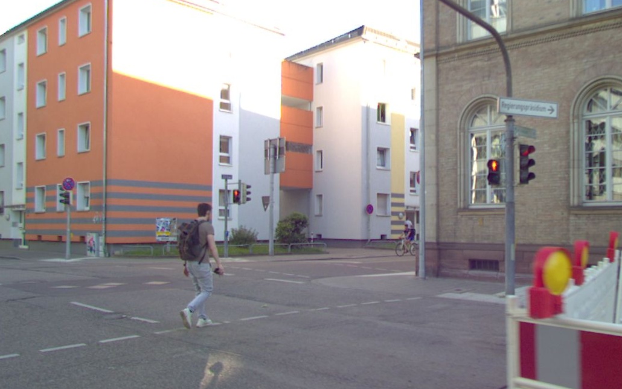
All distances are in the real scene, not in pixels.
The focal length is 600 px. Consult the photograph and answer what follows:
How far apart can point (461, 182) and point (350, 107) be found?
851 inches

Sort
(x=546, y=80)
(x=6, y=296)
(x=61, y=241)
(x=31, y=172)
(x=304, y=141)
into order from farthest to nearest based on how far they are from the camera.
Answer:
(x=304, y=141) → (x=31, y=172) → (x=61, y=241) → (x=546, y=80) → (x=6, y=296)

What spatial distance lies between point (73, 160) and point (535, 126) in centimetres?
2355

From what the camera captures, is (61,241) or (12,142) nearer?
(61,241)

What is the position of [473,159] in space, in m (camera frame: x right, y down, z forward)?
(4.31, -0.89, 15.67)

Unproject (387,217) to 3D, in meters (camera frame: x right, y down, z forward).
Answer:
(4.82, 1.40, 37.12)

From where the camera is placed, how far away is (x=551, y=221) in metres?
13.7

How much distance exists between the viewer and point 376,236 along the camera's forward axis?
36105 millimetres

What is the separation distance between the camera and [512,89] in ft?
47.8

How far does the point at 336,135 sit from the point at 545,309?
27233mm

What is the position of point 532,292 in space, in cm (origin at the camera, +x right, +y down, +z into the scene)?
(503, 215, 1322)

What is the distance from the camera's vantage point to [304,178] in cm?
3841

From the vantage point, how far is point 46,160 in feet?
108

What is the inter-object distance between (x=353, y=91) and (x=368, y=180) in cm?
527

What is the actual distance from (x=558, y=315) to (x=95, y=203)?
76.8 feet

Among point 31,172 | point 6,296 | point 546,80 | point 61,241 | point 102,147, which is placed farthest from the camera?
point 31,172

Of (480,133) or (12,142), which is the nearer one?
(480,133)

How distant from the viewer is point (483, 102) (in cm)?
1515

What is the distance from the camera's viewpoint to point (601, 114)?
16.2 meters

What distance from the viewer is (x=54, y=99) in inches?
1281

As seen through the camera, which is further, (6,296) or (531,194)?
(531,194)

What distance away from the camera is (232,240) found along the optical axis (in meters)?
29.1

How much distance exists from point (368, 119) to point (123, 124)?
1429cm
